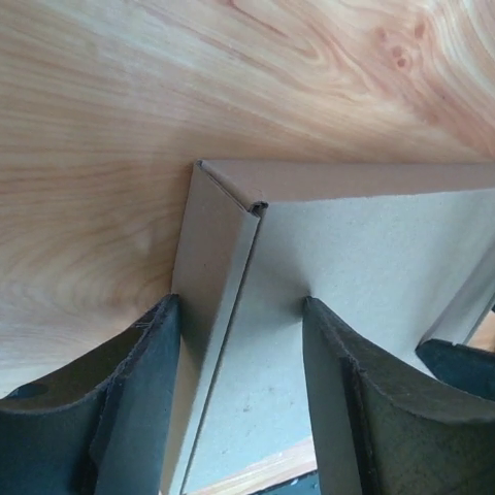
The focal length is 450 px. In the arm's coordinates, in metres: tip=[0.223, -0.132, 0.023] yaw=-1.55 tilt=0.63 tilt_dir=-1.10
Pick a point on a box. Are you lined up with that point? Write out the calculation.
Box: at (396, 241)
Where the gripper would land if lowered straight down: (240, 303)
Gap right in the picture ≈ 0.057 m
Gap up in the picture ≈ 0.012 m
Picture right, in the arm's axes = (cos(yaw), sin(yaw)) = (cos(-1.55), sin(-1.55)) = (0.021, -1.000)
Picture up, in the arm's axes = (-sin(yaw), cos(yaw)) = (1.000, 0.021)
Move = gap right · picture right + gap up · picture up = 0.057 · (0.021, -1.000) + 0.012 · (1.000, 0.021) = (0.013, -0.057) m
New position = tip + move = (0.223, -0.132) + (0.013, -0.057) = (0.236, -0.189) m
Length of the move = √(0.013² + (-0.057)²) = 0.058 m
Lined up (within 0.02 m)? 0.058 ≥ 0.02, so no
